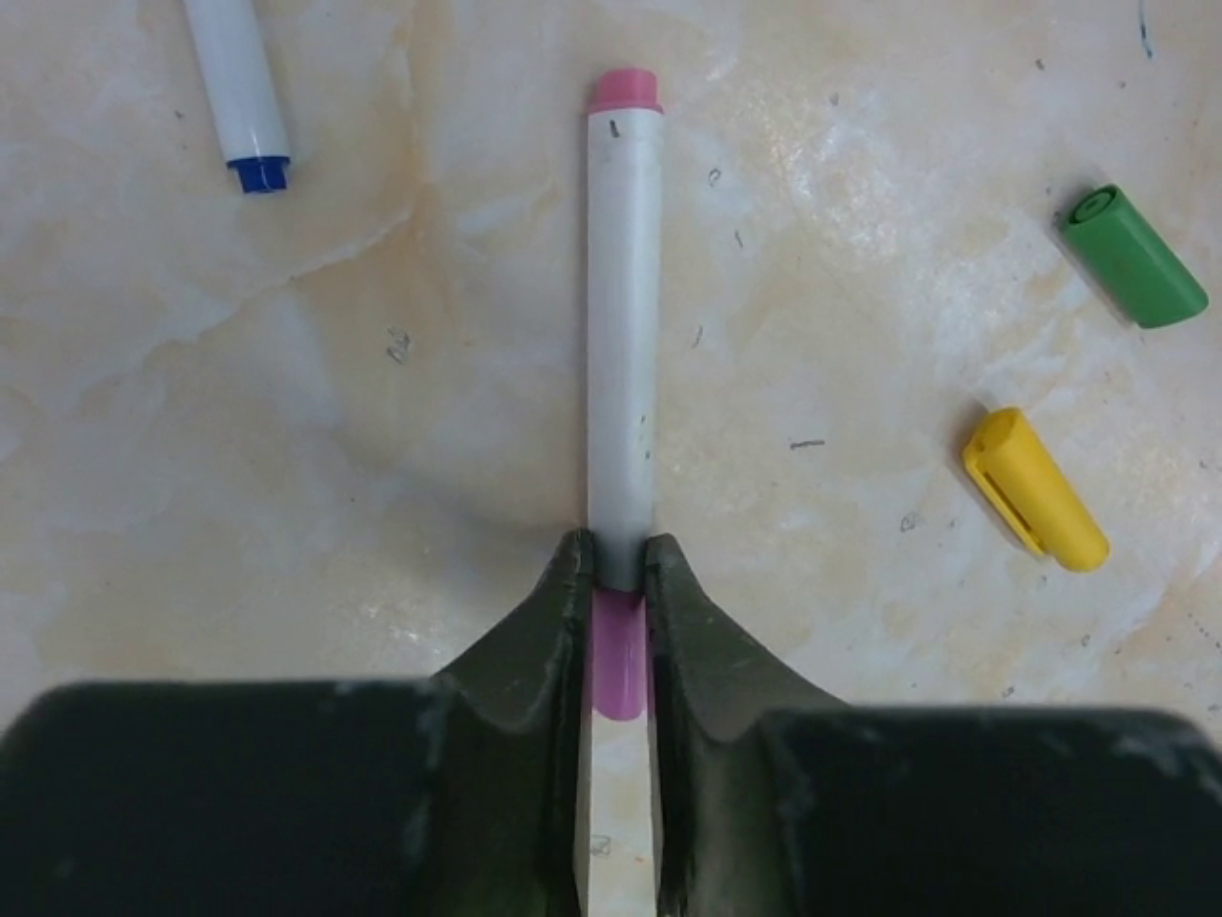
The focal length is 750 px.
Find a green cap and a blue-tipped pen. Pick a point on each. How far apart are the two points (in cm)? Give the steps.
Green cap: at (1135, 255), depth ≈ 14.5 cm
Blue-tipped pen: at (239, 86), depth ≈ 11.5 cm
Difference in the image plane ≈ 16.2 cm
Depth difference = 14.5 - 11.5 = 3.0 cm
Distance = sqrt(difference in the image plane^2 + depth difference^2) = sqrt(16.2^2 + 3.0^2) = 16.5 cm
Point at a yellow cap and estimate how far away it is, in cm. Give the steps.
Pixel: (1033, 488)
Edges: (1002, 517), (1064, 475)
Span in the image = sqrt((1064 - 1002)^2 + (517 - 475)^2) = 75 px
Real span ≈ 1.5 cm
Distance from the camera = focal length * real span / span in the image = 750 * 1.5 / 75 = 15.0 cm
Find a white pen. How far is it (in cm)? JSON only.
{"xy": [623, 325], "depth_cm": 13.3}
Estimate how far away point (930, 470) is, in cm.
16.0
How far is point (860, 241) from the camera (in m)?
0.144
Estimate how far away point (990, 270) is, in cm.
15.0
